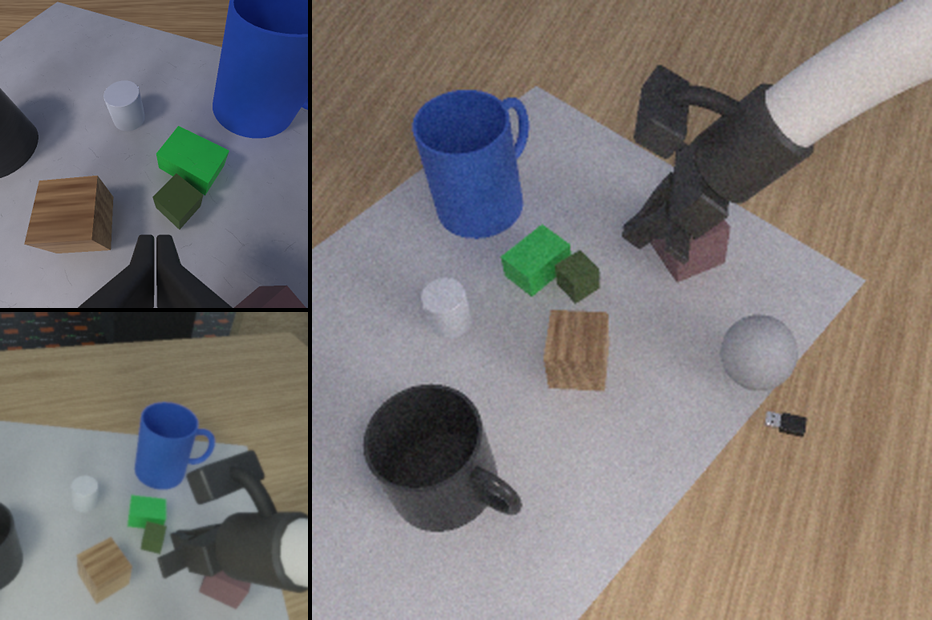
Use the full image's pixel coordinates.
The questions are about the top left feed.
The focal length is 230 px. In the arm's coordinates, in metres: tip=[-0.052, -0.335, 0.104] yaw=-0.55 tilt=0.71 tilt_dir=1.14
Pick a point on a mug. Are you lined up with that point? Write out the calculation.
Mug: pixel (278, 62)
Where the gripper would land if it went straight down: (166, 269)
Offset right in the image ≈ 0.086 m
Offset up in the image ≈ 0.122 m
Image right, in the arm's axes = (cos(yaw), sin(yaw)) = (cos(-0.55), sin(-0.55)) = (0.853, -0.523)
Image up, in the arm's axes = (-sin(yaw), cos(yaw)) = (0.523, 0.853)
Move = offset right × image right + offset up × image up = 0.086 × (0.853, -0.523) + 0.122 × (0.523, 0.853) = (0.137, 0.059) m
Target = tip + move = (-0.052, -0.335) + (0.137, 0.059) = (0.085, -0.276) m
Distance to move = √(0.137² + 0.059²) = 0.149 m
Lined up (within 0.02 m)? 0.149 ≥ 0.02, so no
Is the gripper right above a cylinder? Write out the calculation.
Cylinder: pixel (124, 105)
Where the gripper would land if it went straight down: (166, 269)
Offset right in the image ≈ -0.035 m
Offset up in the image ≈ 0.140 m
Image right, in the arm's axes = (cos(yaw), sin(yaw)) = (cos(-0.55), sin(-0.55)) = (0.853, -0.523)
Image up, in the arm's axes = (-sin(yaw), cos(yaw)) = (0.523, 0.853)
Move = offset right × image right + offset up × image up = -0.035 × (0.853, -0.523) + 0.140 × (0.523, 0.853) = (0.043, 0.138) m
Target = tip + move = (-0.052, -0.335) + (0.043, 0.138) = (-0.009, -0.197) m
Distance to move = √(0.043² + 0.138²) = 0.145 m
Lined up (within 0.02 m)? 0.145 ≥ 0.02, so no
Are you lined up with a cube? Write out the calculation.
Cube: pixel (177, 201)
Where the gripper would land if it went straight down: (166, 269)
Offset right in the image ≈ 0.012 m
Offset up in the image ≈ 0.046 m
Image right, in the arm's axes = (cos(yaw), sin(yaw)) = (cos(-0.55), sin(-0.55)) = (0.853, -0.523)
Image up, in the arm's axes = (-sin(yaw), cos(yaw)) = (0.523, 0.853)
Move = offset right × image right + offset up × image up = 0.012 × (0.853, -0.523) + 0.046 × (0.523, 0.853) = (0.034, 0.033) m
Target = tip + move = (-0.052, -0.335) + (0.034, 0.033) = (-0.018, -0.302) m
Distance to move = √(0.034² + 0.033²) = 0.047 m
Lined up (within 0.02 m)? 0.047 ≥ 0.02, so no
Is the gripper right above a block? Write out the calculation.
Block: pixel (71, 216)
Where the gripper would land if it went straight down: (166, 269)
Offset right in the image ≈ -0.065 m
Offset up in the image ≈ 0.031 m
Image right, in the arm's axes = (cos(yaw), sin(yaw)) = (cos(-0.55), sin(-0.55)) = (0.853, -0.523)
Image up, in the arm's axes = (-sin(yaw), cos(yaw)) = (0.523, 0.853)
Move = offset right × image right + offset up × image up = -0.065 × (0.853, -0.523) + 0.031 × (0.523, 0.853) = (-0.039, 0.060) m
Target = tip + move = (-0.052, -0.335) + (-0.039, 0.060) = (-0.091, -0.275) m
Distance to move = √((-0.039)² + 0.060²) = 0.072 m
Lined up (within 0.02 m)? 0.072 ≥ 0.02, so no
